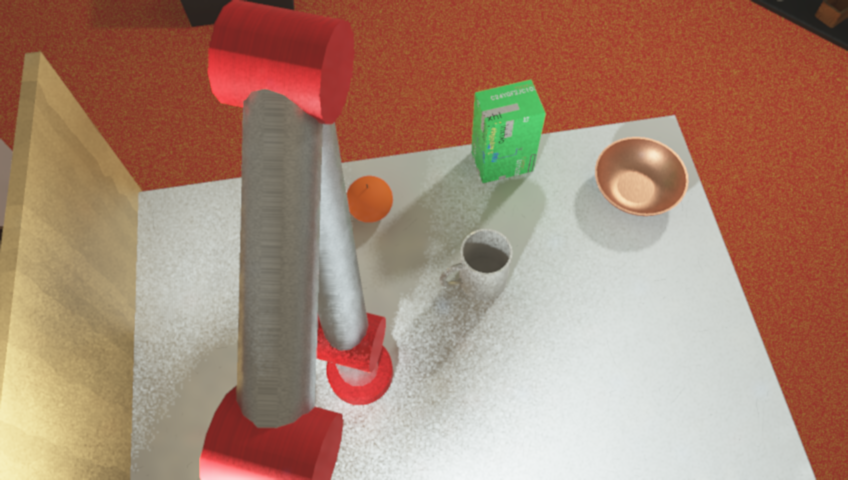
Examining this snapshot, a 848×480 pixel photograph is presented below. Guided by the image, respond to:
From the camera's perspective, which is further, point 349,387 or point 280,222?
point 349,387

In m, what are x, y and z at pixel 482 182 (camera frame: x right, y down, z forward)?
(0.100, -0.098, 1.231)

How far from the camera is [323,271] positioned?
2.390 ft

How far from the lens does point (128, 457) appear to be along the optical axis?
3.383 feet

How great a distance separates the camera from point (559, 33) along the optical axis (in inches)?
94.98

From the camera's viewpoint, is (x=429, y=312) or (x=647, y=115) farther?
(x=647, y=115)

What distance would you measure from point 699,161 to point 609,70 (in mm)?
422

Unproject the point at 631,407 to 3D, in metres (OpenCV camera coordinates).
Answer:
(0.304, 0.246, 1.056)

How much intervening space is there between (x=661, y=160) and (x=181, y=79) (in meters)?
1.700

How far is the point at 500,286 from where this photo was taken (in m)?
1.107

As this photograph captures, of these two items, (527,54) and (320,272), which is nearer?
(320,272)

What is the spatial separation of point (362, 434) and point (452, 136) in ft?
4.408

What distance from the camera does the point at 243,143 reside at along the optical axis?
509 mm

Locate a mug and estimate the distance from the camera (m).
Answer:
[483, 259], 1.165 m

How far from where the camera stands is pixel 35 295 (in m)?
0.835

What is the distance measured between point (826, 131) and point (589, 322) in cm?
153.7

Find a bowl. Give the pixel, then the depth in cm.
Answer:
[641, 176], 122.9 cm

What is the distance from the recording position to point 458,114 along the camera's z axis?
227.1 cm

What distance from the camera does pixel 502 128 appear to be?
110.1 centimetres
